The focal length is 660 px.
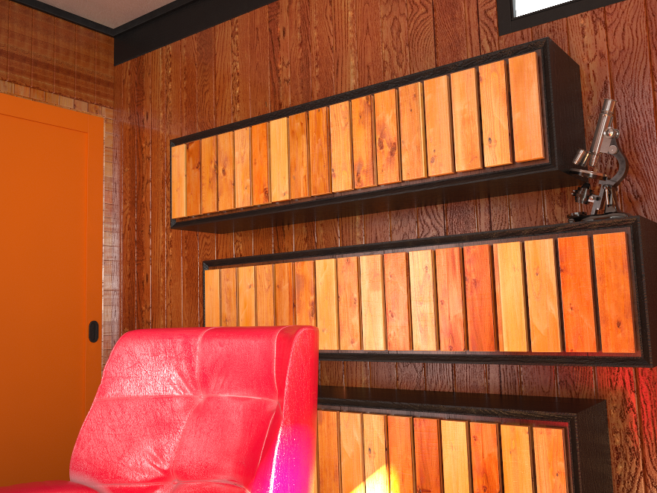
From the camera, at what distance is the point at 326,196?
7.67ft

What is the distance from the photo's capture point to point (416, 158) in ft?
6.87

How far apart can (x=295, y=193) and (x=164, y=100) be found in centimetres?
134

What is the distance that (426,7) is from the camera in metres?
2.47

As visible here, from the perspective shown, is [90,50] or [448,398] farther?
[90,50]

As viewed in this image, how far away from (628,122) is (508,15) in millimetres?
581

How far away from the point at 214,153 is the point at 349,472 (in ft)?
4.34

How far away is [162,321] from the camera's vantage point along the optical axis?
10.8 feet

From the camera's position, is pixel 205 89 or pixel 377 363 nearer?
pixel 377 363

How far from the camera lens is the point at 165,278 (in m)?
3.28

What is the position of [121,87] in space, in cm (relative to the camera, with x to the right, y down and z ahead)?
(-114, -87, 361)

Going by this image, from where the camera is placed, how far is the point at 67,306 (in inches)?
132

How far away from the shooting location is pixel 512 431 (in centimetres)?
186

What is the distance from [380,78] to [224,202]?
0.78 m

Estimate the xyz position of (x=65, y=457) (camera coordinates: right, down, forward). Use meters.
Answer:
(-1.29, 1.04, 3.27)

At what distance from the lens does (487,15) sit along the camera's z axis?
232 cm

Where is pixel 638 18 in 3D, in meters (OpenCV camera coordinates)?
(0.95, -0.70, 2.02)

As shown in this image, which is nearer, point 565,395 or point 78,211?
point 565,395

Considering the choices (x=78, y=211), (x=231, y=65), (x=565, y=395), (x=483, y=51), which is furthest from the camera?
(x=78, y=211)

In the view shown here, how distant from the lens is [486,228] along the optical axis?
7.48ft

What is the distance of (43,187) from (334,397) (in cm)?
194

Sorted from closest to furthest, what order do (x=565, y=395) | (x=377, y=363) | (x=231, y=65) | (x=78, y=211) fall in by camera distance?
(x=565, y=395), (x=377, y=363), (x=231, y=65), (x=78, y=211)

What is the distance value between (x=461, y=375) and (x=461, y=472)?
0.42 m
